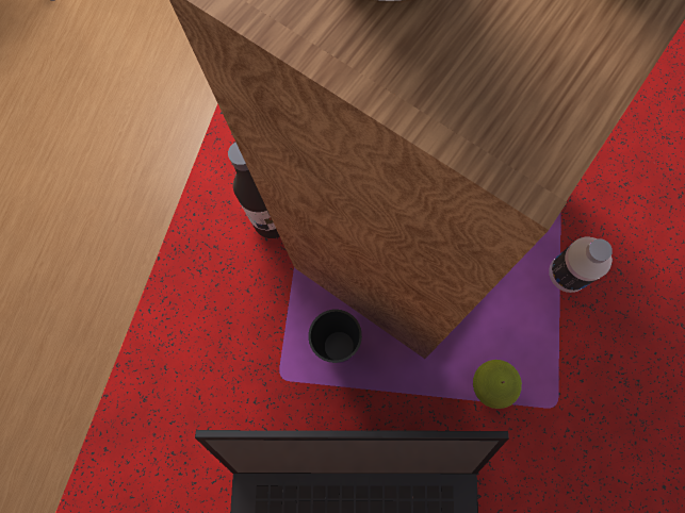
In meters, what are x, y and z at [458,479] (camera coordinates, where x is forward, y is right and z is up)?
(0.766, 0.156, -0.300)

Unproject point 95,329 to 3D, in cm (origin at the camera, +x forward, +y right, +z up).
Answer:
(173.7, -72.7, -21.5)

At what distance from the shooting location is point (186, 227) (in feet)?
2.93

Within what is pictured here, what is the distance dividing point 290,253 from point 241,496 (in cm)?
32.9

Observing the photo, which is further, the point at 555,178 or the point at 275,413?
the point at 275,413

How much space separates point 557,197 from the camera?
26.7 centimetres

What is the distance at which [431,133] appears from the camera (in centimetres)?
27.8

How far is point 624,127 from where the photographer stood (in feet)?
2.99

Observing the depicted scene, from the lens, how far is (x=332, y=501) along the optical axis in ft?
2.51

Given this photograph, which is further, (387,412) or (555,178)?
(387,412)

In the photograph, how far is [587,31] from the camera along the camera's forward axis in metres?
0.29

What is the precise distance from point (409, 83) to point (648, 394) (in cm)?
70.9

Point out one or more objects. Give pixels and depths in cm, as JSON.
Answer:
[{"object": "cup", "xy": [335, 335], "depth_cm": 83.4}, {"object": "bottle", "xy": [581, 264], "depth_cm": 75.3}]

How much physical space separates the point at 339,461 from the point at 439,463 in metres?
0.12

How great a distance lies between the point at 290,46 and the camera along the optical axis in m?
0.29

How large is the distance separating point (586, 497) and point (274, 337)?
48.5cm

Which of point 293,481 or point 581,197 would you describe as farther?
point 581,197

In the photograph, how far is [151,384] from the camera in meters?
0.83
